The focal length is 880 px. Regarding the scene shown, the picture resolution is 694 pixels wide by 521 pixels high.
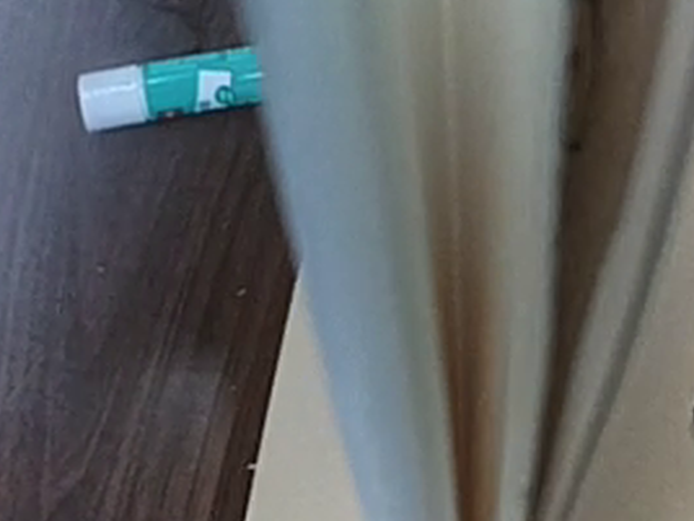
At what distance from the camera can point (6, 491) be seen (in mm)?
309

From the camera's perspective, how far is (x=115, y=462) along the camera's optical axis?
0.31 meters

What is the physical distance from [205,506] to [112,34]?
174 mm

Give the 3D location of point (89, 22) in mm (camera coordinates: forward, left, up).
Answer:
(294, 92, 82)

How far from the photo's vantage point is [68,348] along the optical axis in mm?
306

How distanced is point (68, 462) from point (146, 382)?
0.04 m

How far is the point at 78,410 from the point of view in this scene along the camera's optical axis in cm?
30.9

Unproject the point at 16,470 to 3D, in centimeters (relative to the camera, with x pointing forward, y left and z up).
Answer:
(30.9, 12.4, -7.9)

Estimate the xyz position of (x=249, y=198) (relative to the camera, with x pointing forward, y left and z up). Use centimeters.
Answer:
(30.9, 3.4, 2.2)

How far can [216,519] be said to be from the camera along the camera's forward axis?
12.67 inches

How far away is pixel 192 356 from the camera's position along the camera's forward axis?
313 mm

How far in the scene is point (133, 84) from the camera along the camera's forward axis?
281mm

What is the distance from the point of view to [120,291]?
30.7 centimetres

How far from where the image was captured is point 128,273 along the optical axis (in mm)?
306
